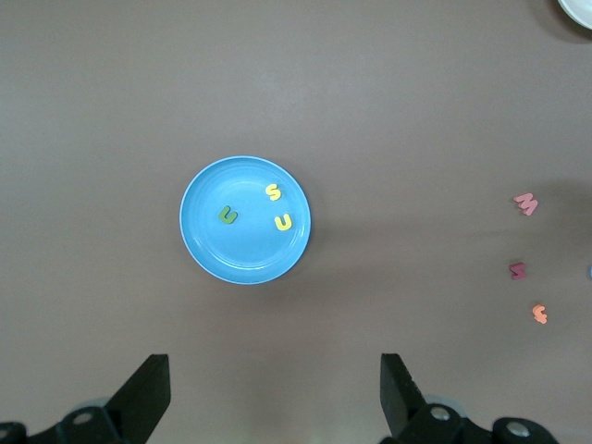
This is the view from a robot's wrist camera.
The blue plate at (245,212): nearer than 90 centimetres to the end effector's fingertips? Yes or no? Yes
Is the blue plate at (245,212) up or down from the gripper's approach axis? Up
